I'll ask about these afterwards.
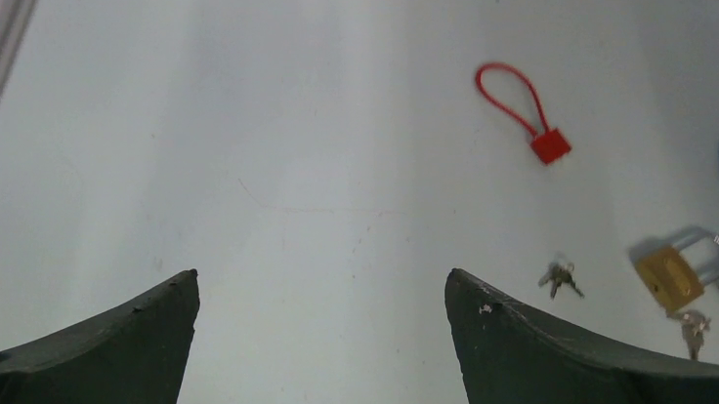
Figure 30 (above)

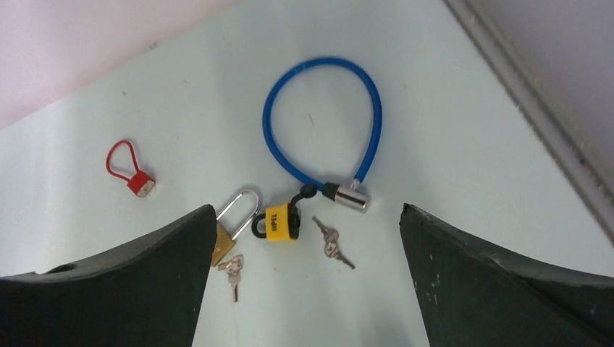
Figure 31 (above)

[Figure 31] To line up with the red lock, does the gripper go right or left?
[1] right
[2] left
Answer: [2]
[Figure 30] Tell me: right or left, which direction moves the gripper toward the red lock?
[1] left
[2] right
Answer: [2]
